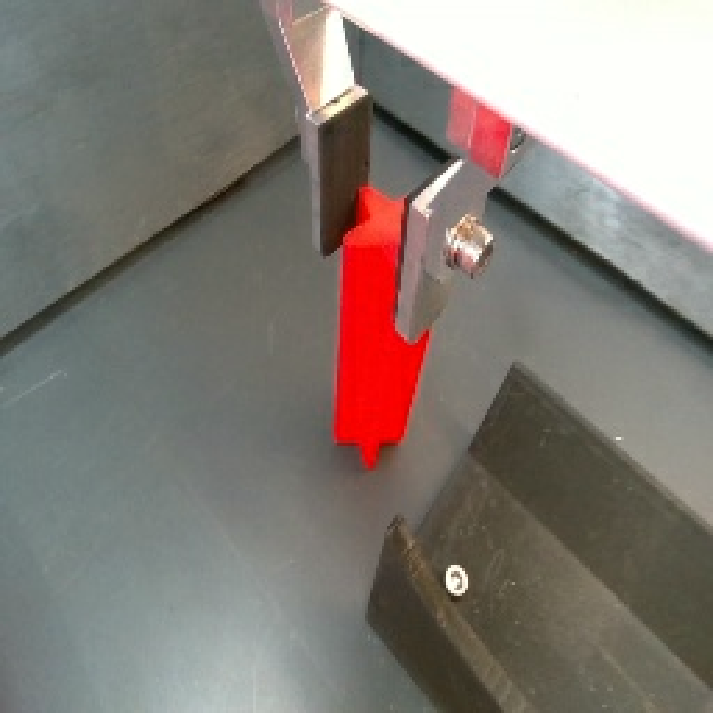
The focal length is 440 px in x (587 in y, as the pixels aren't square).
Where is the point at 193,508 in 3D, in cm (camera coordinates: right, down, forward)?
(-7.2, 5.2, 20.2)

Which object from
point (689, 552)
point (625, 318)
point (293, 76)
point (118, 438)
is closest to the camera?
point (293, 76)

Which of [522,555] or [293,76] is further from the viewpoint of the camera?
[522,555]

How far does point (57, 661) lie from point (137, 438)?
7.6 centimetres

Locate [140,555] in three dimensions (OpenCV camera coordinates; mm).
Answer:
(-91, 65, 191)

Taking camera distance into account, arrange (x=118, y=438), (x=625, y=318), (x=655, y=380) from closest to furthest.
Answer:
(x=118, y=438)
(x=655, y=380)
(x=625, y=318)

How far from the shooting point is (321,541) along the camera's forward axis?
0.649ft

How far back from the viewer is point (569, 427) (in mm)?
192

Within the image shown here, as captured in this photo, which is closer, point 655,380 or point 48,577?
point 48,577

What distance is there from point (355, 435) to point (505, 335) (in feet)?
0.373

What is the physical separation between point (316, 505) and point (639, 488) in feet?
0.457

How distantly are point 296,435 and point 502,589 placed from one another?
10.9 centimetres

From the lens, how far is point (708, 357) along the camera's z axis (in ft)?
0.848

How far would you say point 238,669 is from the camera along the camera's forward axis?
0.173 m

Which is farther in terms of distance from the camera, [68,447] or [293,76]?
[68,447]

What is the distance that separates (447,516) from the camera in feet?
0.652

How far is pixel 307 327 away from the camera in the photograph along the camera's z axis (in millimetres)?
254

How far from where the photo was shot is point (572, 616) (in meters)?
0.181

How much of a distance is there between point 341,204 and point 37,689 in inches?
7.06

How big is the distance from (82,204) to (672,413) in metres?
0.344

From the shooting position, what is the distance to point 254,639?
17.8 cm

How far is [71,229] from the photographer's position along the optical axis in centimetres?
24.6

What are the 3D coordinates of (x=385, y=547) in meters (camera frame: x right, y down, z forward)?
(0.011, 0.043, 0.132)
